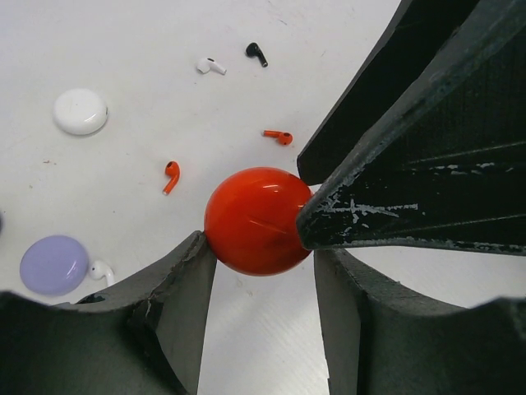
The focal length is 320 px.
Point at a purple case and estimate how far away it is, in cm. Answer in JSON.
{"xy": [53, 263], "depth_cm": 25.9}
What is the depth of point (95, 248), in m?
0.285
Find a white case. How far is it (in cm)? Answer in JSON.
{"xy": [80, 111], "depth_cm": 31.1}
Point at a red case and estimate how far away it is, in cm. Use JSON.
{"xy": [251, 218], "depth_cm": 12.5}
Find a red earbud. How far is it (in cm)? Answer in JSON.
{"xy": [172, 175], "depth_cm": 31.3}
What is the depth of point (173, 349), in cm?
8.3
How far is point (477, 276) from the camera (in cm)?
32.4
